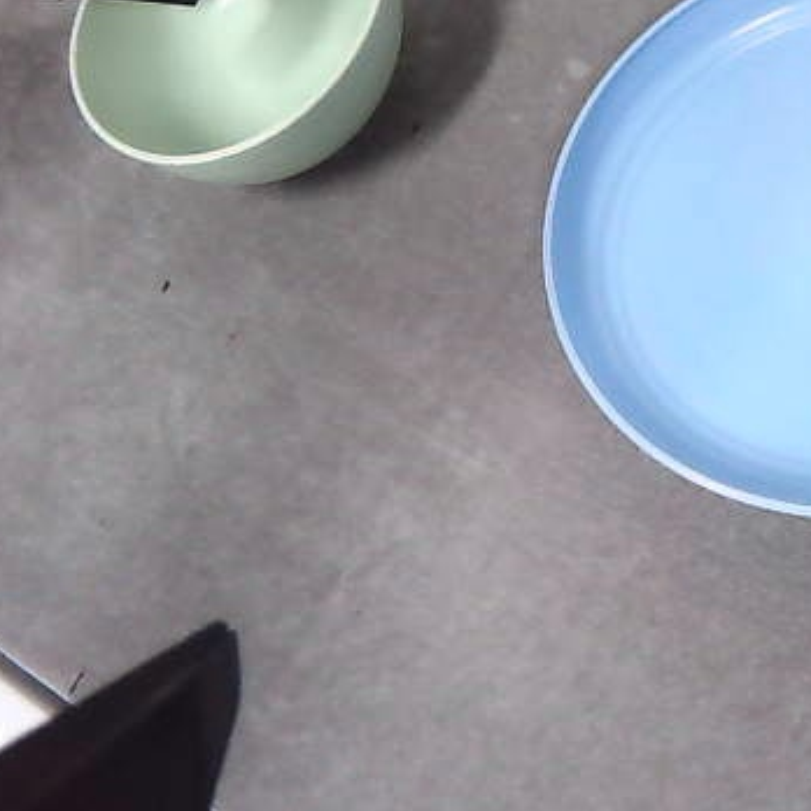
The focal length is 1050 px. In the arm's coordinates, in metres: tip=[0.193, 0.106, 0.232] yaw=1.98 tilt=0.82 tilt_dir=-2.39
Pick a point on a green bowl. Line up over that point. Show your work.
Green bowl: pixel (241, 89)
Where the gripper would land: (802, 769)
Error right in the picture ~ -0.207 m
Error up in the picture ~ 0.269 m
Picture right, in the arm's axes = (cos(yaw), sin(yaw)) = (cos(1.98), sin(1.98)) = (-0.398, 0.917)
Picture up, in the arm's axes = (-sin(yaw), cos(yaw)) = (-0.917, -0.398)
Move = error right * picture right + error up * picture up = -0.207 * (-0.398, 0.917) + 0.269 * (-0.917, -0.398) = (-0.164, -0.297) m
Goal = tip + move = (0.193, 0.106) + (-0.164, -0.297) = (0.029, -0.191) m
Distance to move = sqrt((-0.164)**2 + (-0.297)**2) = 0.339 m
Already lined up (within 0.02 m)? 0.339 >= 0.02, so no
